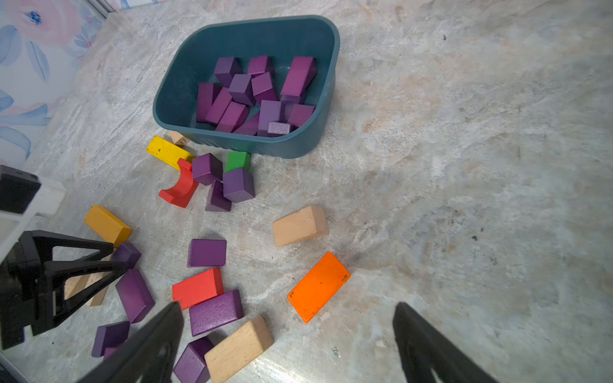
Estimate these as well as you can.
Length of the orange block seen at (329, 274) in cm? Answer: 6
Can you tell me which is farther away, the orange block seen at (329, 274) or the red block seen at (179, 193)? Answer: red block
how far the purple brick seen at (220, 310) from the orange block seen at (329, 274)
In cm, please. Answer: 14
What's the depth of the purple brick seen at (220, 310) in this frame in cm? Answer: 25
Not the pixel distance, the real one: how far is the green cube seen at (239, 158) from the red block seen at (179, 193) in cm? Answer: 10
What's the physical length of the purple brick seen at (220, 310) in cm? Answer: 7
